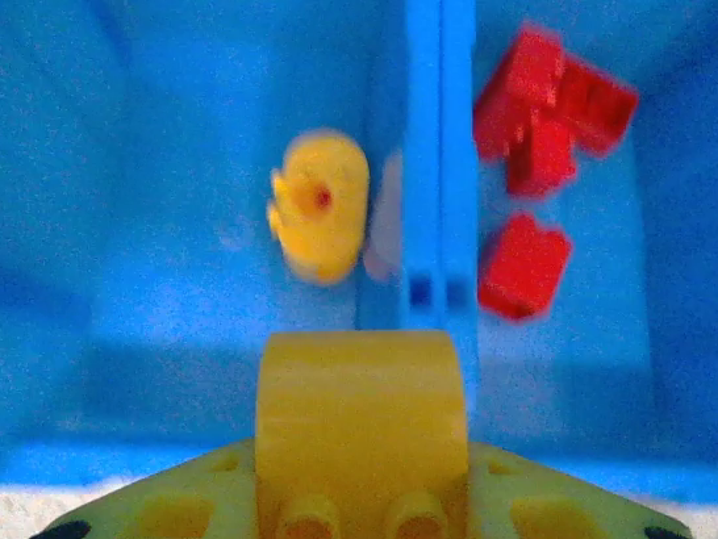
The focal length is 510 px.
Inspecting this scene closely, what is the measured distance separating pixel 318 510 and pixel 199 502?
0.055 feet

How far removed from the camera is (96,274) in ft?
0.79

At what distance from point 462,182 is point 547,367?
5.55 inches

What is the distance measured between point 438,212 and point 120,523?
0.12 metres

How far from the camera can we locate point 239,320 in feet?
0.81

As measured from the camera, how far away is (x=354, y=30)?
0.876 feet

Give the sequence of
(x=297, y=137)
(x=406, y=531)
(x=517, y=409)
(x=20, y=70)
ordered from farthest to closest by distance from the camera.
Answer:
(x=297, y=137)
(x=517, y=409)
(x=20, y=70)
(x=406, y=531)

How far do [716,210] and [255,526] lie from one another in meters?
0.25

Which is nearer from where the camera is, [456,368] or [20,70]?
[456,368]

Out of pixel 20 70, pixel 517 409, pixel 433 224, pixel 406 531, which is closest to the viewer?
pixel 406 531

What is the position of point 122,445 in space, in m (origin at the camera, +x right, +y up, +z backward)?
(-0.085, -0.063, -0.182)

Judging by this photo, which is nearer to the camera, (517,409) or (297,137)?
(517,409)

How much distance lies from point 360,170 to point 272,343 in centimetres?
15.7

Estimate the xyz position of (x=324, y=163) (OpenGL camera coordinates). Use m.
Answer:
(-0.016, 0.048, -0.235)

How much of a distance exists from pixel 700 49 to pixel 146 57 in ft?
0.91

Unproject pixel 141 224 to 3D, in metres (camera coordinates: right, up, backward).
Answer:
(-0.108, 0.022, -0.252)

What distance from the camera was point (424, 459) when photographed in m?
0.08

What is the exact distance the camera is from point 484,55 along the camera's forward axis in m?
0.28

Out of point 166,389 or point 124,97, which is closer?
point 166,389

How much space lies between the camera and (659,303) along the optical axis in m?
0.26

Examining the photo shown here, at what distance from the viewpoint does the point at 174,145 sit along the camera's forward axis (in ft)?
0.87

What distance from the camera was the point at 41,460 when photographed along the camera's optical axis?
0.17 meters

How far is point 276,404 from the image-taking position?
79mm
